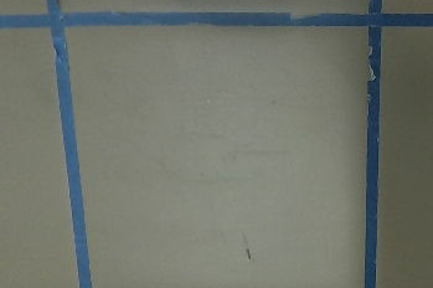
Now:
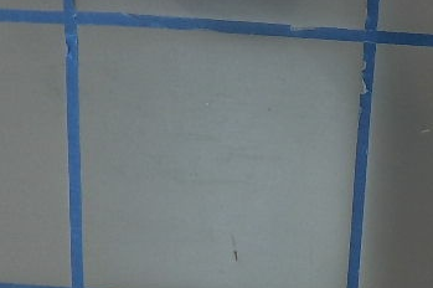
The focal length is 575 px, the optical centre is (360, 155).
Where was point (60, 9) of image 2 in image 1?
[44, 11]
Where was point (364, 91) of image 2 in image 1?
[371, 77]
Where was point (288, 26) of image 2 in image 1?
[288, 15]
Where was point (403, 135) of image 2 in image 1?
[414, 121]
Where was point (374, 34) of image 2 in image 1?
[378, 17]
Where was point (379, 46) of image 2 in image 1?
[384, 30]
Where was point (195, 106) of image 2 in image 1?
[195, 104]
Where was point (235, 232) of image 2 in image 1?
[246, 231]
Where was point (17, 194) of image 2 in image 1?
[17, 207]
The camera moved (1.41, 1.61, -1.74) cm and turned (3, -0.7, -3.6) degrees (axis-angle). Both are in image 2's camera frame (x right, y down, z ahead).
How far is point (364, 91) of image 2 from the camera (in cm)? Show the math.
Match in image 1: (371, 77)
Lens distortion: small
Corrected for the turn = (371, 77) rotated by (-3, 0.7, 3.6) degrees = (382, 108)
Shift in x = 382 − 364 = 18 px
Pixels from centre = 382 − 360 = 22 px
Depth = (focal length × move right − pixels from centre × move ahead) ÷ shift = (575 × 1.41 − 22 × (-1.74)) ÷ 18 = (810.75 − (-38.28)) ÷ 18 = 849.03 ÷ 18 = 47.2 cm
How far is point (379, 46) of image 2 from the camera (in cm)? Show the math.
Match in image 1: (384, 30)
Lens distortion: small
Corrected for the turn = (384, 30) rotated by (-3, 0.7, 3.6) degrees = (398, 63)
Shift in x = 398 − 379 = 19 px
Pixels from centre = 398 − 360 = 38 px
Depth = (focal length × move right − pixels from centre × move ahead) ÷ shift = (575 × 1.41 − 38 × (-1.74)) ÷ 19 = (810.75 − (-66.12)) ÷ 19 = 876.87 ÷ 19 = 46.2 cm
